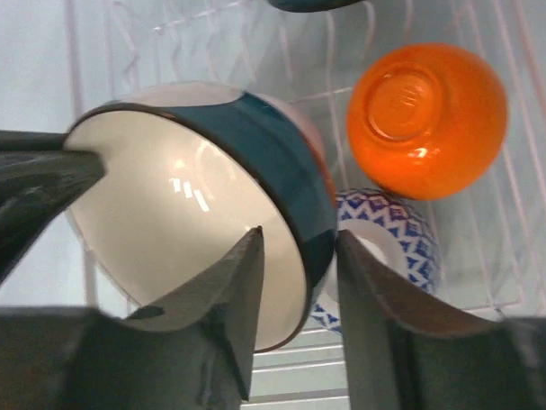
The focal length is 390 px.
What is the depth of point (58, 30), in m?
0.44
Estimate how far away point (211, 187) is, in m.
0.17
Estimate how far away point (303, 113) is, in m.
0.35
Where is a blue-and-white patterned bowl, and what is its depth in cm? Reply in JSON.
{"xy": [388, 225], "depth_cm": 26.2}
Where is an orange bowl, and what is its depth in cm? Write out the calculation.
Location: (427, 103)
Edge pixels: (347, 121), (505, 121)
Size in pixels = 505 - 347 = 158 px
True size ≈ 10.4 cm
Distance from the camera = focal length · true size / size in pixels = 390 · 10.4 / 158 = 25.7 cm
